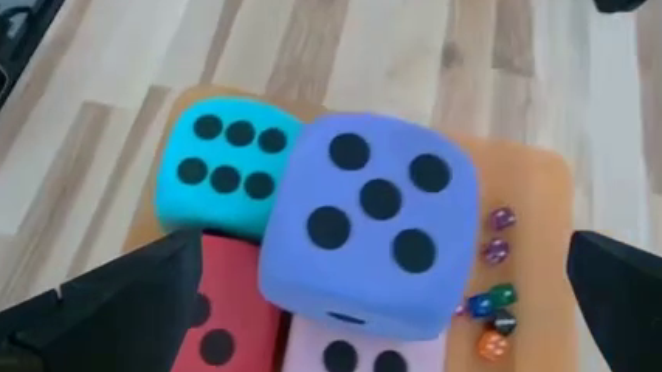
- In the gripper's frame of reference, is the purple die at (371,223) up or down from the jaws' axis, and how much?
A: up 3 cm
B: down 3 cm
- B
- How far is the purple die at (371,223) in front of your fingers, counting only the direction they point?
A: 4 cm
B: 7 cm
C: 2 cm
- B
